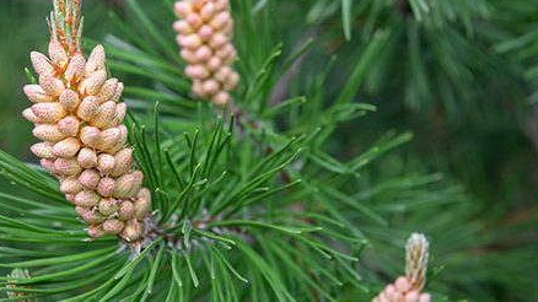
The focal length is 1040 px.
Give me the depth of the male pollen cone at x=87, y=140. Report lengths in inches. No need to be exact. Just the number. 8
